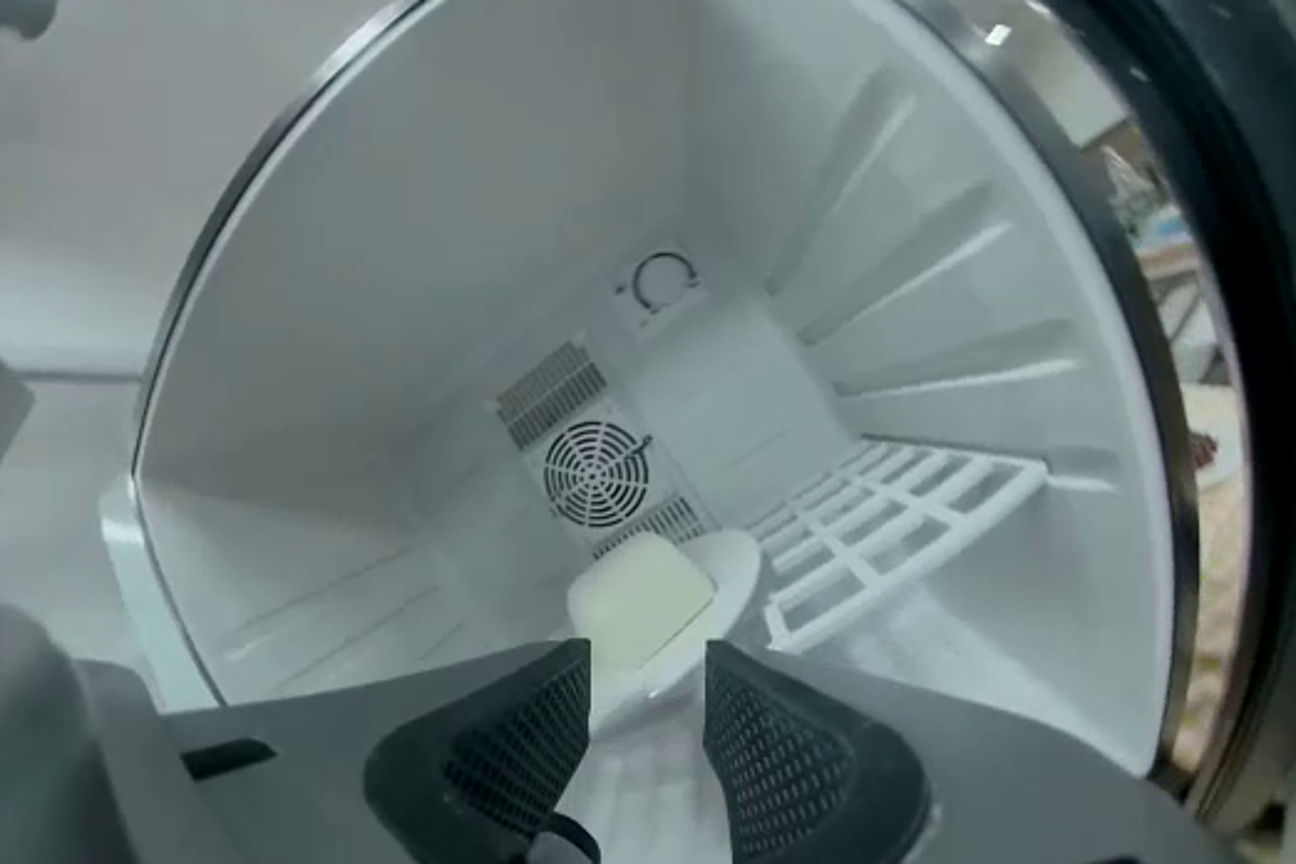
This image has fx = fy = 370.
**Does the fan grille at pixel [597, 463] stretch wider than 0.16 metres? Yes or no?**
no

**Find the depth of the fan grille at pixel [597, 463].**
276 millimetres

